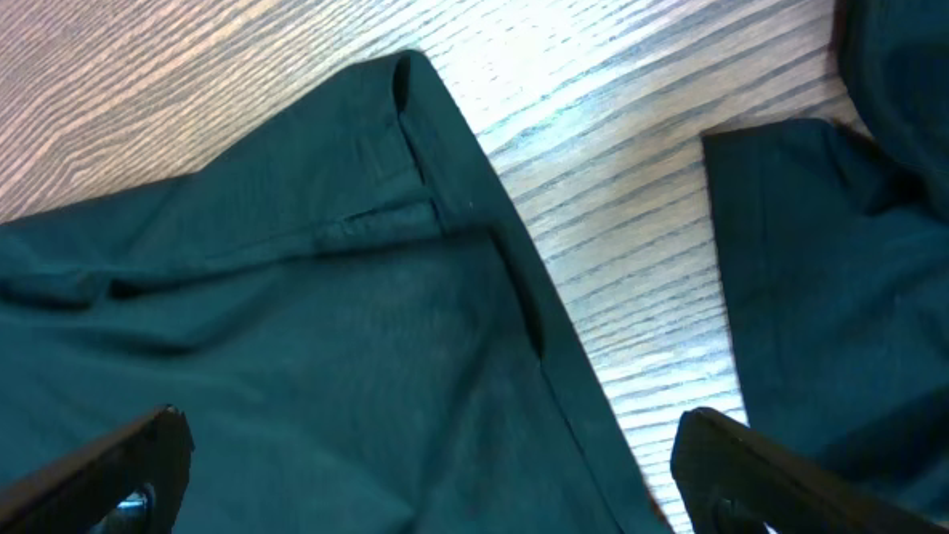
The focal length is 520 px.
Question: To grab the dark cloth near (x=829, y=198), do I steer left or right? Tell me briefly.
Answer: Right for the dark cloth near (x=829, y=198).

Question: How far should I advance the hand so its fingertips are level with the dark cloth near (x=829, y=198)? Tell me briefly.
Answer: I'd say 10.6 centimetres.

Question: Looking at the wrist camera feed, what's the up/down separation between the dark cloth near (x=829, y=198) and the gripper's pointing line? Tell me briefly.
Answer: It's 0.9 centimetres up.

